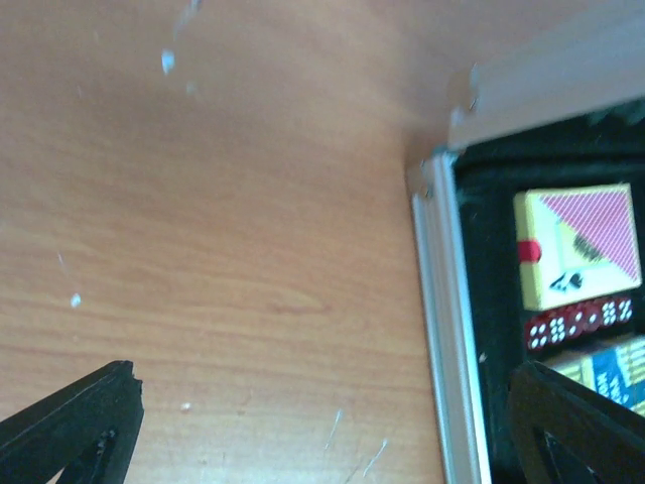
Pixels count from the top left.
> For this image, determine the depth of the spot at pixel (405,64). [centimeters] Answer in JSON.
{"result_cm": 22.1}
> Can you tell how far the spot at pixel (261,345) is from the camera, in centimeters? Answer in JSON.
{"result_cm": 18.2}
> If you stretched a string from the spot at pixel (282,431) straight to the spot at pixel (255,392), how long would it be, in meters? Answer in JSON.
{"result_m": 0.023}
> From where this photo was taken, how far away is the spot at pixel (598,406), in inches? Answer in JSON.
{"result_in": 2.6}
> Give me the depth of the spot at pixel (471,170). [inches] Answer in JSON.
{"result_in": 7.6}
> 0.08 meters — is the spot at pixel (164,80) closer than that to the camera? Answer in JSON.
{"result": false}
